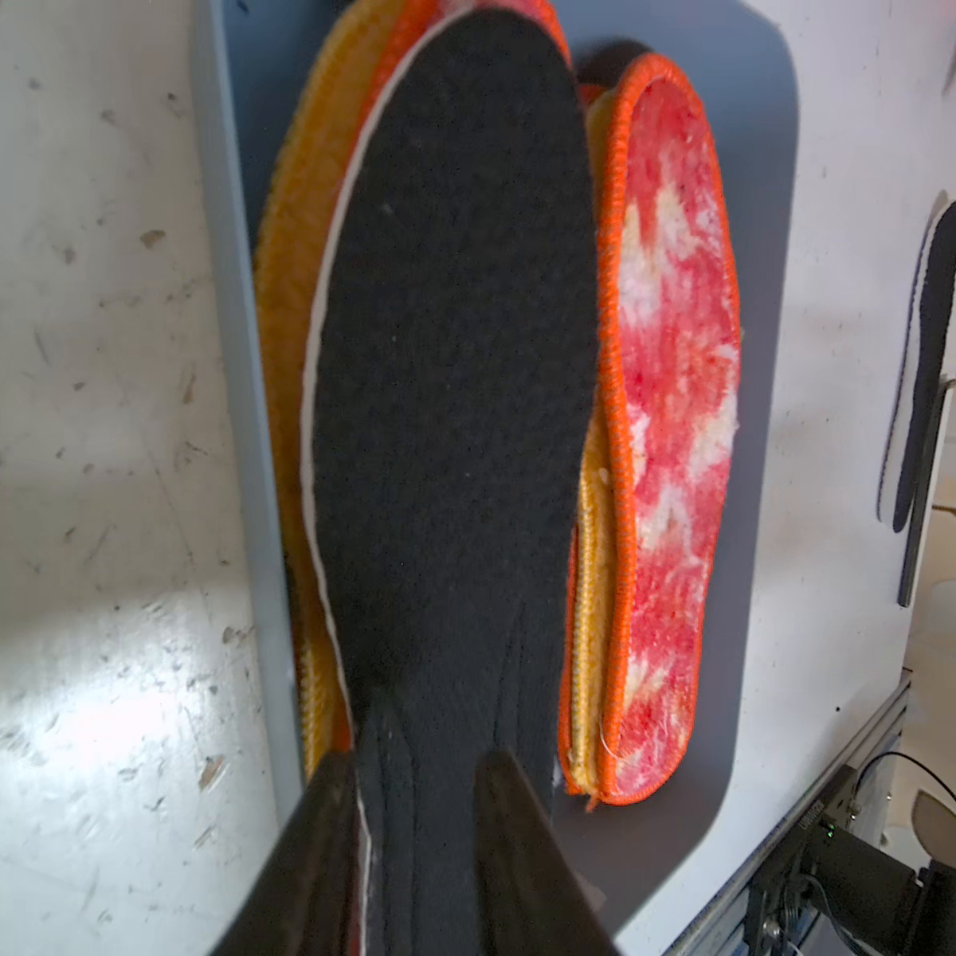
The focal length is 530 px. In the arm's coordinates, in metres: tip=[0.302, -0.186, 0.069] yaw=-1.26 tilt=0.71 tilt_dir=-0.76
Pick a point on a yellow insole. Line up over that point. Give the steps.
Yellow insole: pixel (286, 331)
Spot straight below the gripper: (379, 738)
Error right in the image: about -0.007 m
Error up in the image: about 0.075 m
Image right, in the arm's axes = (cos(yaw), sin(yaw)) = (cos(-1.26), sin(-1.26)) = (0.306, -0.952)
Image up, in the arm's axes = (-sin(yaw), cos(yaw)) = (0.952, 0.306)
Move = error right * image right + error up * image up = -0.007 * (0.306, -0.952) + 0.075 * (0.952, 0.306) = (0.069, 0.030) m
New position = tip + move = (0.302, -0.186) + (0.069, 0.030) = (0.371, -0.156) m
Distance to move = sqrt(0.069^2 + 0.030^2) = 0.075 m
Lined up before moving (within 0.02 m)? 0.075 >= 0.02, so no
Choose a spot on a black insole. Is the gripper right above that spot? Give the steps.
Black insole: pixel (451, 373)
Spot straight below the gripper: (379, 738)
Error right in the image: about 0.018 m
Error up in the image: about 0.067 m
Image right, in the arm's axes = (cos(yaw), sin(yaw)) = (cos(-1.26), sin(-1.26)) = (0.306, -0.952)
Image up, in the arm's axes = (-sin(yaw), cos(yaw)) = (0.952, 0.306)
Move = error right * image right + error up * image up = 0.018 * (0.306, -0.952) + 0.067 * (0.952, 0.306) = (0.069, 0.003) m
New position = tip + move = (0.302, -0.186) + (0.069, 0.003) = (0.371, -0.183) m
Distance to move = sqrt(0.069^2 + 0.003^2) = 0.069 m
Lined up (within 0.02 m)? 0.069 >= 0.02, so no
